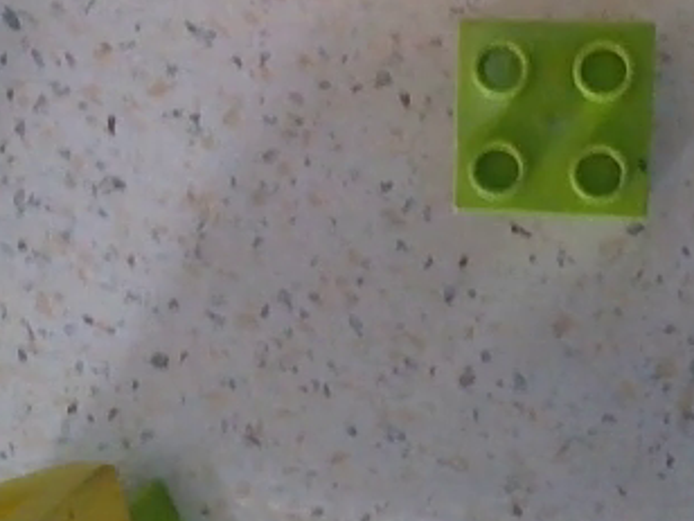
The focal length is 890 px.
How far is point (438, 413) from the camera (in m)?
0.170
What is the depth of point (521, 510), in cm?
16.9
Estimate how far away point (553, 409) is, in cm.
16.6
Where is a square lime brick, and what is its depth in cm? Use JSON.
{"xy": [553, 118], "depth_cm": 14.0}
